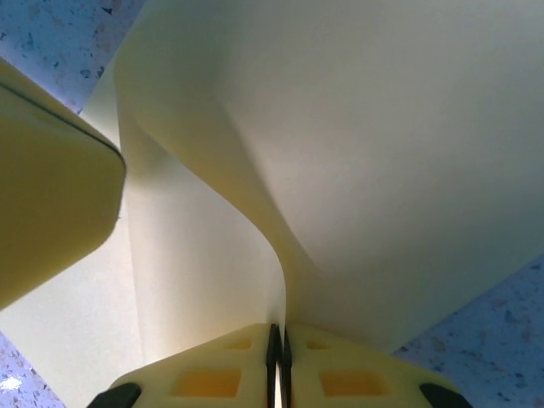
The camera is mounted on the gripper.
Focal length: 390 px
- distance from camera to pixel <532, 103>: 7 cm
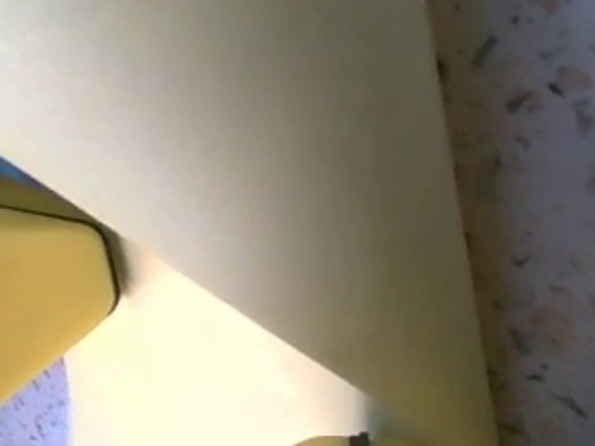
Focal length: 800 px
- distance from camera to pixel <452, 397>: 8 cm
